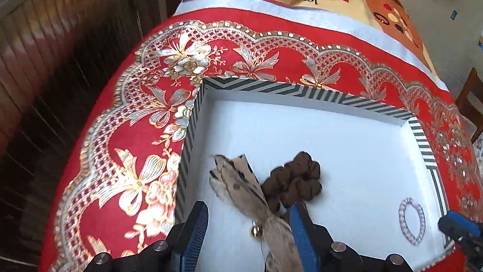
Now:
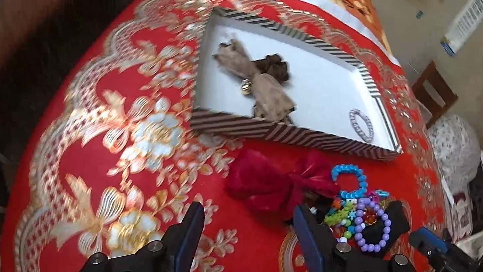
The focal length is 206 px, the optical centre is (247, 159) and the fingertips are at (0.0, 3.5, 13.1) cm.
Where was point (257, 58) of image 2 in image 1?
[272, 168]
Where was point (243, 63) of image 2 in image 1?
[249, 200]
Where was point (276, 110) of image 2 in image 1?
out of view
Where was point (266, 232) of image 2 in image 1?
out of view
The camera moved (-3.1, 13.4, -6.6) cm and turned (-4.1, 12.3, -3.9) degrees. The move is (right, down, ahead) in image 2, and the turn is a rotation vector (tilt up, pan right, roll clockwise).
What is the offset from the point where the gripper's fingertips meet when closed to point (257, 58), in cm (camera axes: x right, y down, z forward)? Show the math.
Match in image 1: (272, 168)
Lens distortion: too large to triangulate
Depth: about 28.5 cm
Right of the camera: about 1.4 cm
Down from the camera: about -15.2 cm
From the fingertips = (right, down, depth) - fingertips = (1.4, -15.2, 28.5) - (0.0, 3.5, 13.1) = (1.4, -18.7, 15.4) cm
Between the fingers? no
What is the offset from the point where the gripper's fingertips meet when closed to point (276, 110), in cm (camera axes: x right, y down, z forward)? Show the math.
Match in image 1: out of view, so can't triangulate
Depth: about 21.5 cm
Right of the camera: about 3.1 cm
Down from the camera: about -5.3 cm
From the fingertips = (right, down, depth) - fingertips = (3.1, -5.3, 21.5) - (0.0, 3.5, 13.1) = (3.1, -8.8, 8.4) cm
Between the fingers? no
